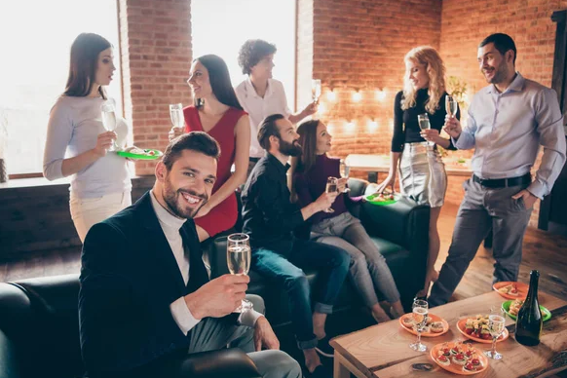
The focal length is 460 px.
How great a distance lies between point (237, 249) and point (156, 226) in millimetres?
302

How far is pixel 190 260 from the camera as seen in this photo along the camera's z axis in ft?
5.76

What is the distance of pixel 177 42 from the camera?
4.71m

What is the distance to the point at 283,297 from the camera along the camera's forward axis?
9.07 ft

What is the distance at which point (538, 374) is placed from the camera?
1781 mm

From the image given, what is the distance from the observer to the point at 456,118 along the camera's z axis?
122 inches

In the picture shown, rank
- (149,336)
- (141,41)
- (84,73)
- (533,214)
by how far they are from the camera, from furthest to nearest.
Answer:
(533,214), (141,41), (84,73), (149,336)

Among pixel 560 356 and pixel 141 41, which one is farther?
pixel 141 41

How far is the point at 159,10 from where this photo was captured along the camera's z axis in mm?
4577

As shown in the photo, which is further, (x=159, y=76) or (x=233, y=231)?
(x=159, y=76)

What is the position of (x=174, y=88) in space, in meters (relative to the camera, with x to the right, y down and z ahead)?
(-1.11, -1.03, 4.77)

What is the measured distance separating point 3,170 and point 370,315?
3.66 metres

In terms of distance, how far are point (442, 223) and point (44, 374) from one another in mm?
4766

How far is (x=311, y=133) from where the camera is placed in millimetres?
3120

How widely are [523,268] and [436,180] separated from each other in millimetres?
1426

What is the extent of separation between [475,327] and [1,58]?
481 centimetres

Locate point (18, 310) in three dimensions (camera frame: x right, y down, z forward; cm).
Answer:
(-90, 41, 158)

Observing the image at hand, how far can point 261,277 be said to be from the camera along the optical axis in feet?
8.98

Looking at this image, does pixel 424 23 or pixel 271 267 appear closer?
pixel 271 267

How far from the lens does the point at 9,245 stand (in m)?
4.32

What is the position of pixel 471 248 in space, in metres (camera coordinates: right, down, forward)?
(1.22, 0.39, 3.02)

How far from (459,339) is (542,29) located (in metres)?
4.45

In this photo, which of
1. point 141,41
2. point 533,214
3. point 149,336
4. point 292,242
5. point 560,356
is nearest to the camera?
point 149,336
